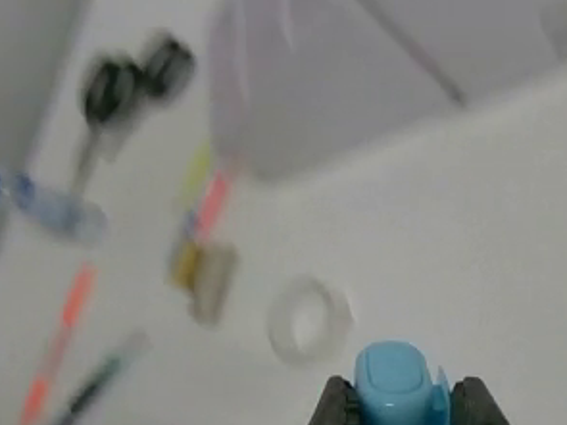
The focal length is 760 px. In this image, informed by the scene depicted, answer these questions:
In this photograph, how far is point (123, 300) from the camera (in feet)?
1.95

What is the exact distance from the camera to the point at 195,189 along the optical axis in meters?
0.58

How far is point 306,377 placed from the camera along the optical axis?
18.24 inches

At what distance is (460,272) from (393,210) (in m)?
0.07

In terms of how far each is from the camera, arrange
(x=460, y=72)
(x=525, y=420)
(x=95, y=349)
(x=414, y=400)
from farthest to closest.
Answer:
(x=95, y=349), (x=460, y=72), (x=525, y=420), (x=414, y=400)

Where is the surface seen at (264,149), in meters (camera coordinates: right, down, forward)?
(-0.010, -0.039, 0.489)

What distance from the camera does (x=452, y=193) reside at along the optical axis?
1.454ft

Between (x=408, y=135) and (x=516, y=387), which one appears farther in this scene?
(x=408, y=135)

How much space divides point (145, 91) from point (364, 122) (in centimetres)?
25.7

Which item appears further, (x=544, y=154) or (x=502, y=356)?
(x=544, y=154)

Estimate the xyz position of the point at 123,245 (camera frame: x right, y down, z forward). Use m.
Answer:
(-0.121, 0.027, 0.617)

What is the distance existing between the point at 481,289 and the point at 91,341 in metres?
0.32

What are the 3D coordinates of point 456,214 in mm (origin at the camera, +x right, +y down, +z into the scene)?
(101, 1, 436)

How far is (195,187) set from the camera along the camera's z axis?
58.3cm

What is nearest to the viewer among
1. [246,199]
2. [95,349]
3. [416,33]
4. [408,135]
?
[416,33]

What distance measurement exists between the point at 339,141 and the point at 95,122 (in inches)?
10.99

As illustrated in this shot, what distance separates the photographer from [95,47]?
73.6 cm

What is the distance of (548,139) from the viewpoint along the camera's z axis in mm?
415

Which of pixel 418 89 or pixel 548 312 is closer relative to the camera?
pixel 548 312

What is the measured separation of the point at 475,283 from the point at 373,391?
0.29 metres

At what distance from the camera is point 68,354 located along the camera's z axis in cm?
61.4

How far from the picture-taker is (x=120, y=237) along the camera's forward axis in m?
0.62

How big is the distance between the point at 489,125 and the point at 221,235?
20.9cm
